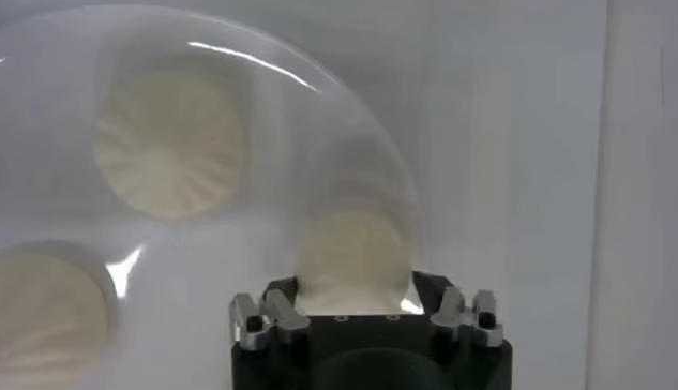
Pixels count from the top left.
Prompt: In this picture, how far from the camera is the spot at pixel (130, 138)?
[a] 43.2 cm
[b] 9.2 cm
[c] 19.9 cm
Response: [c] 19.9 cm

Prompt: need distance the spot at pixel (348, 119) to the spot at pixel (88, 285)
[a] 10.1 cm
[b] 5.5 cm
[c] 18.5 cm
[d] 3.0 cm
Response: [c] 18.5 cm

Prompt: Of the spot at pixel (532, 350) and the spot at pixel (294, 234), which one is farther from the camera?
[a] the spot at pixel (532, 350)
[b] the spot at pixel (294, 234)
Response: [a] the spot at pixel (532, 350)

